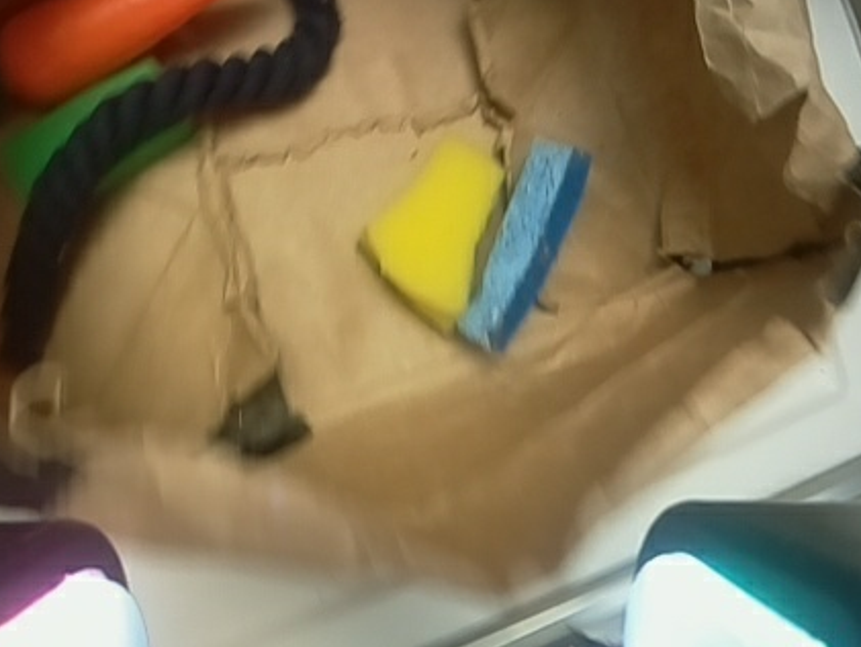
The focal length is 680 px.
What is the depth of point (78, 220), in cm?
21.9
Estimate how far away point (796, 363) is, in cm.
13.6
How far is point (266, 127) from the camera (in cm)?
25.1
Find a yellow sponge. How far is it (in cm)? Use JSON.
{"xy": [422, 242], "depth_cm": 23.2}
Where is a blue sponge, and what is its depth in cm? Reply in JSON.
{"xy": [553, 177], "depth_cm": 21.9}
